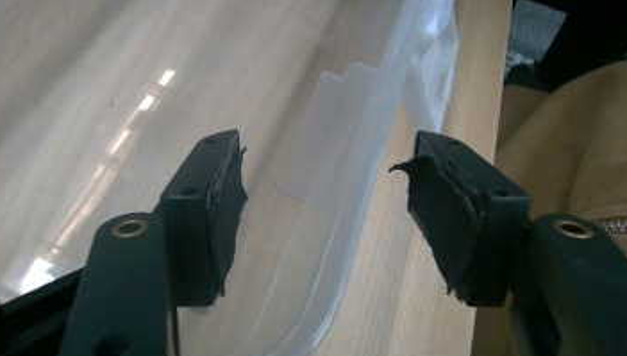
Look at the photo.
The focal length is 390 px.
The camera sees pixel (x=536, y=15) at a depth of 142 cm.
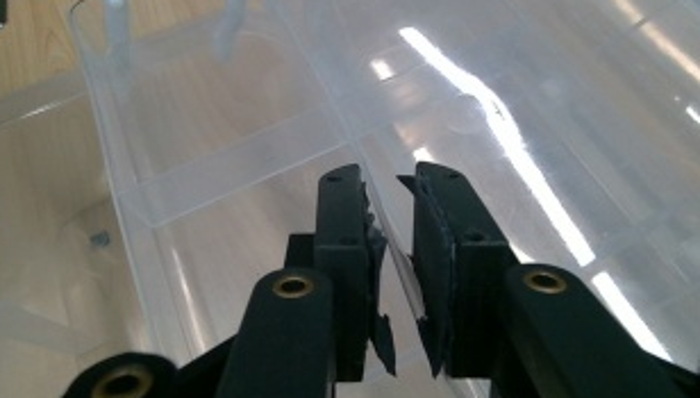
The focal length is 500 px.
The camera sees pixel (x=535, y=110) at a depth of 34 cm.
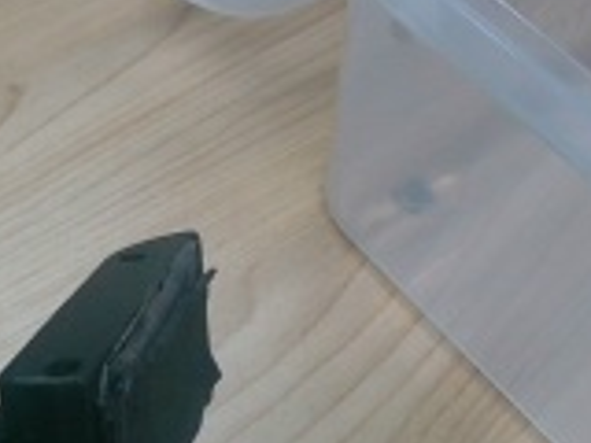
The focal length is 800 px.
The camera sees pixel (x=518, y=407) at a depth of 21 cm.
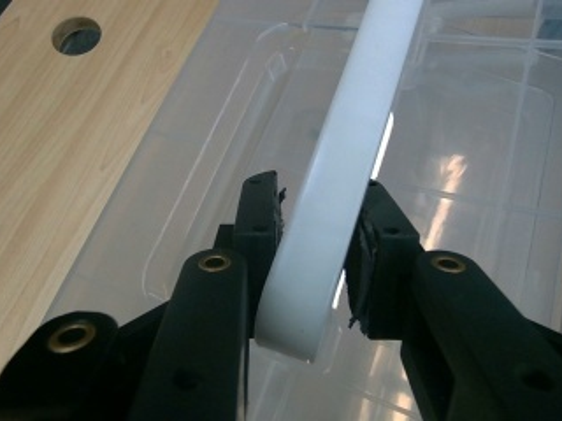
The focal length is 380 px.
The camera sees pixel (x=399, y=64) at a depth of 11 cm.
